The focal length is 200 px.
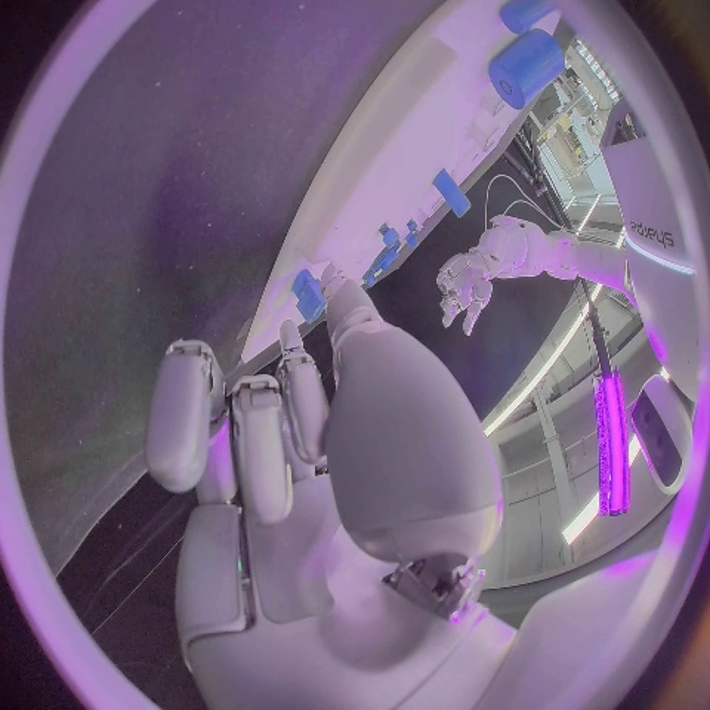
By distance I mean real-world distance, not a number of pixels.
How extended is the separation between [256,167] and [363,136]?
0.043 m

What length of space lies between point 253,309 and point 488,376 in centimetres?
149.3

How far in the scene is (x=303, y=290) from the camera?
131 millimetres

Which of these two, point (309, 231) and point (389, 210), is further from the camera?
point (389, 210)

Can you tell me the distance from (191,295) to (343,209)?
7.5 cm

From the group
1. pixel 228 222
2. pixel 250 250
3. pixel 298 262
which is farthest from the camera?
pixel 298 262

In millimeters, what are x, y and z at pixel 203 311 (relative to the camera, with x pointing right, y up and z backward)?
(-73, 17, -84)

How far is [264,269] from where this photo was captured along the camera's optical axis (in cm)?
10.4

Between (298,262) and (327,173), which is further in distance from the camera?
(298,262)

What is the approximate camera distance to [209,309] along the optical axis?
3.42 inches

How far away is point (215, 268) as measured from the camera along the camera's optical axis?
0.072 m

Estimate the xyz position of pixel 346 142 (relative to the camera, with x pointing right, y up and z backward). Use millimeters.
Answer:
(-1, 70, -65)

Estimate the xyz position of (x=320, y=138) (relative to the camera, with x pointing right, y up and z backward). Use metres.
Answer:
(-0.011, 0.068, -0.061)

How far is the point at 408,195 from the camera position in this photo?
0.134 meters

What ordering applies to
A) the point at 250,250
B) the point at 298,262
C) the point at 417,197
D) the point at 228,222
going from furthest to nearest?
the point at 417,197
the point at 298,262
the point at 250,250
the point at 228,222

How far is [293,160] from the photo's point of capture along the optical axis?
0.061 meters

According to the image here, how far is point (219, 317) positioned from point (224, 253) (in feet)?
0.132

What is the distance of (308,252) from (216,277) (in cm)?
4.8

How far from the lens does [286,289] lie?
0.137m

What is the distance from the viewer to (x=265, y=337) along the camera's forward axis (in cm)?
17.8

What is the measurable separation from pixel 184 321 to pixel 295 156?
0.251 feet

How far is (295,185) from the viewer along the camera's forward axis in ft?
0.239

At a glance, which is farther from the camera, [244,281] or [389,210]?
[389,210]
